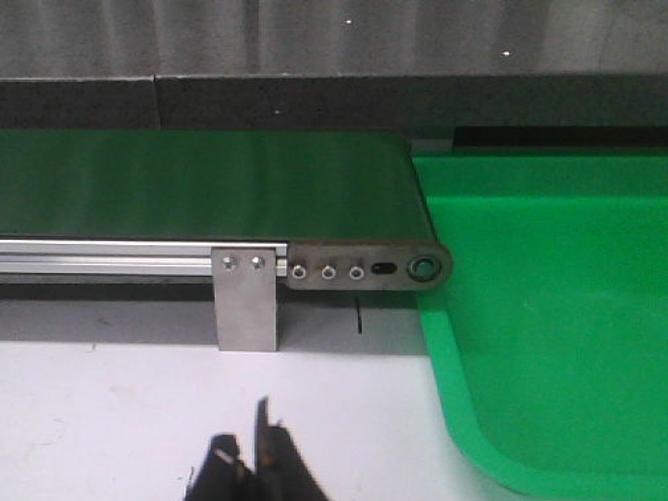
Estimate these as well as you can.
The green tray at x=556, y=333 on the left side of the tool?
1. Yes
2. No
2.
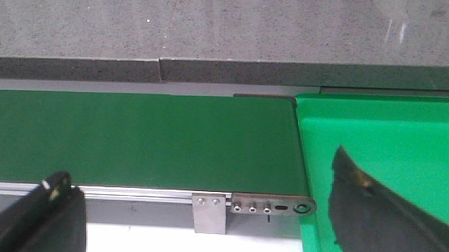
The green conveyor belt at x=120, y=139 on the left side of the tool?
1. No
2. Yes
2.
